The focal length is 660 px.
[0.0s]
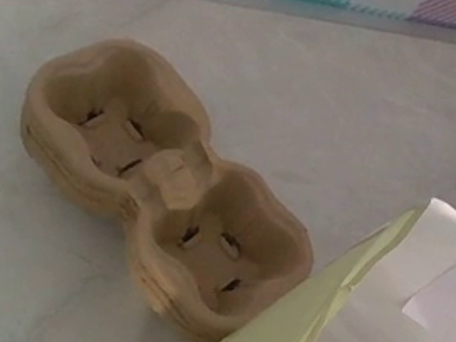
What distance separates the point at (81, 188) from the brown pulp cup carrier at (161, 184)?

approximately 5 cm

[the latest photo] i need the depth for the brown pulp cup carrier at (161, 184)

approximately 42 cm

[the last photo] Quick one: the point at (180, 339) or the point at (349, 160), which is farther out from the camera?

the point at (349, 160)

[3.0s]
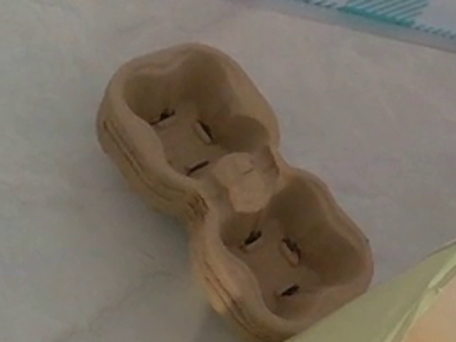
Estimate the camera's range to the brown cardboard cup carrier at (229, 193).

approximately 43 cm

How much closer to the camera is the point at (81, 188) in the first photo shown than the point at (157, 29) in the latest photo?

16 cm

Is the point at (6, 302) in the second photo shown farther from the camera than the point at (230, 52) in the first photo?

no

